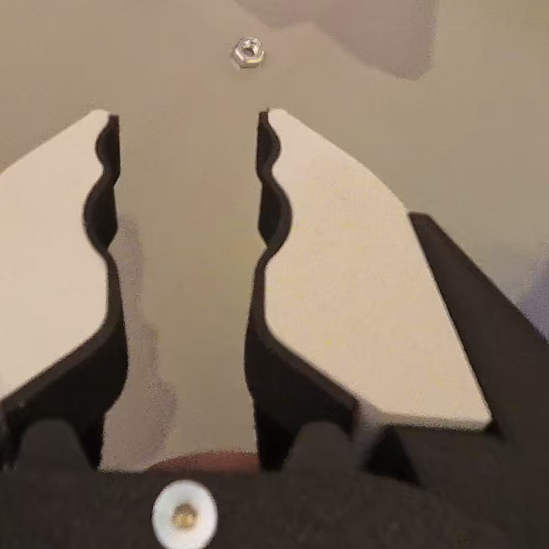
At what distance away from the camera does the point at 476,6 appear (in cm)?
28.4

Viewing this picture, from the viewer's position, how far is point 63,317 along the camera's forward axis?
0.238 ft

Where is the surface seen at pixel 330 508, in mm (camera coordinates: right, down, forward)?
(4, 21, 58)

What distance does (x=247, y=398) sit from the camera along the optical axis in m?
0.229

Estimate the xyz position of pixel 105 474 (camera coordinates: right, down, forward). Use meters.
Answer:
(-0.018, 0.019, 0.056)

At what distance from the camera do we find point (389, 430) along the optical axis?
0.229 ft

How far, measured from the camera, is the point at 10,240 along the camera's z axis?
0.265 ft

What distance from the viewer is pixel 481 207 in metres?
0.269

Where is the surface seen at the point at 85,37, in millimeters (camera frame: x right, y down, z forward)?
(-90, -112, 220)

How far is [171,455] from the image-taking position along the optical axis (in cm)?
21.8

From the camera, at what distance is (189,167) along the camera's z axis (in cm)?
23.0

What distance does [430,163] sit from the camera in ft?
0.868
